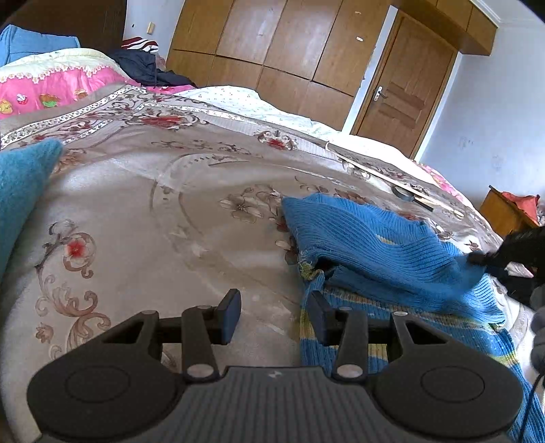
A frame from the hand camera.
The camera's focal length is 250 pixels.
pixel x=270, y=260 depth from viewpoint (cm): 21.6
depth margin pixel x=234, y=105 over pixel x=460, y=293 (cm): 59.6
flowered quilt position in the image: x=153, y=211
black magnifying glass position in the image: Not in frame.
closest to lens, the wooden wardrobe located at x=272, y=44 or pixel x=168, y=276: pixel x=168, y=276
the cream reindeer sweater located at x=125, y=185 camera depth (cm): Not in this picture.
